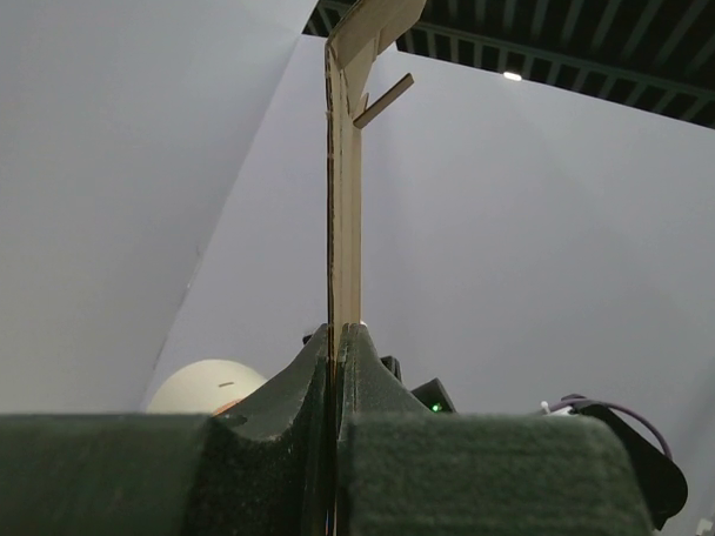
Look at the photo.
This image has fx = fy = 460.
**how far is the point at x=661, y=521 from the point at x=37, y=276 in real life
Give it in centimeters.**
It's about 84.1 cm.

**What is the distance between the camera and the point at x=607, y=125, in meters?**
0.831 m or so.

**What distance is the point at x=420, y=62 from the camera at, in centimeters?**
93.7 cm or so.

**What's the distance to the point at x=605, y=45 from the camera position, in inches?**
103.9 in, roughly.

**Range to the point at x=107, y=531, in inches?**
Close to 1.1 in.

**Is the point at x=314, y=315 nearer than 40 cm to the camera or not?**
No.

